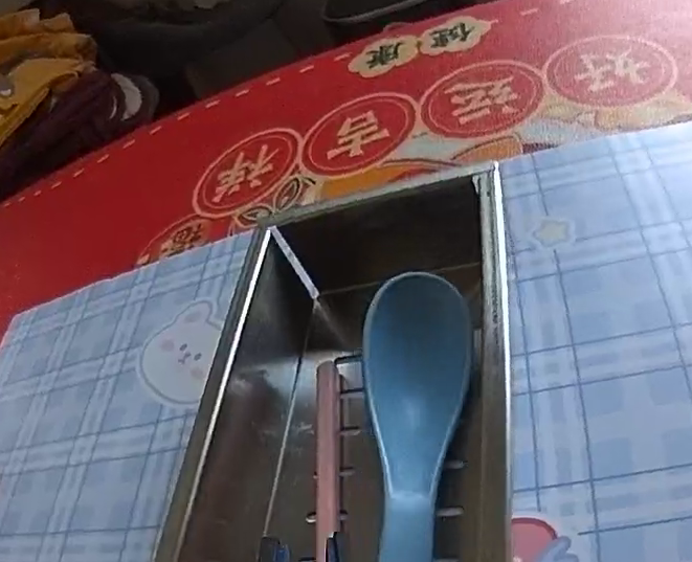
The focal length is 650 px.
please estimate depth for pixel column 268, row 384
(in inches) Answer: Along the camera's viewing axis, pixel column 268, row 384 is 8.8 in out.
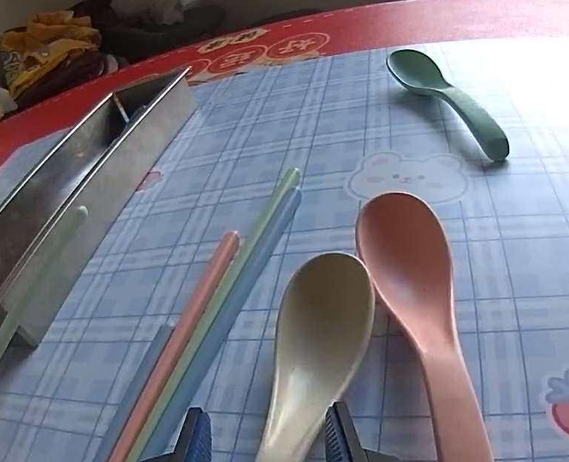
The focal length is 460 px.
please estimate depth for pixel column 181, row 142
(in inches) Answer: Along the camera's viewing axis, pixel column 181, row 142 is 14.3 in out.
